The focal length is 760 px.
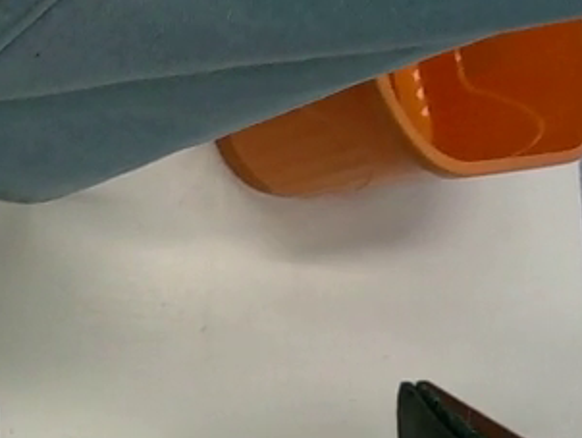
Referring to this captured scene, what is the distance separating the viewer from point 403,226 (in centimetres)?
70.4

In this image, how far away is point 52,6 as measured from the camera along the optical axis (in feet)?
0.66

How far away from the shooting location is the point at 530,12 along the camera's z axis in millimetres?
197

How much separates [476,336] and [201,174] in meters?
0.35

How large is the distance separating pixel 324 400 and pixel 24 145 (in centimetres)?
35.1

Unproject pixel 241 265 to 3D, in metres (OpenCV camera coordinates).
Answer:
(-0.037, 0.035, 0.561)

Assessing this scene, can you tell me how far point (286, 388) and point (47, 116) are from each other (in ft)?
1.09

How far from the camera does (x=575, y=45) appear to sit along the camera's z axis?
2.076 ft

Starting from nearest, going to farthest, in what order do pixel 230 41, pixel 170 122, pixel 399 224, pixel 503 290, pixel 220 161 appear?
1. pixel 230 41
2. pixel 170 122
3. pixel 220 161
4. pixel 399 224
5. pixel 503 290

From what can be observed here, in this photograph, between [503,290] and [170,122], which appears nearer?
[170,122]

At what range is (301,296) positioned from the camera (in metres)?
0.60

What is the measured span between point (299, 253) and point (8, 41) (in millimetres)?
407

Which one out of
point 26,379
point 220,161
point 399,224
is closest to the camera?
point 26,379

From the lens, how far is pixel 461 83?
700 millimetres

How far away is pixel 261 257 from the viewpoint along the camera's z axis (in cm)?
57.5

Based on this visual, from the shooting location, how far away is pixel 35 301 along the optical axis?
0.44 meters

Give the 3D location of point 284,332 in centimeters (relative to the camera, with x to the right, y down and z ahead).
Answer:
(-0.6, 8.7, 57.7)

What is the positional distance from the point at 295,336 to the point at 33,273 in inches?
8.66

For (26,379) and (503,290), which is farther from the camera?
(503,290)

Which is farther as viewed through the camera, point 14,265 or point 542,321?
point 542,321

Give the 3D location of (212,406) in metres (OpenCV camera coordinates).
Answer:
(-0.055, 0.131, 0.518)

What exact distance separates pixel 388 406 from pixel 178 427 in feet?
0.72

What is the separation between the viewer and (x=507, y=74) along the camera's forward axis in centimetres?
67.3
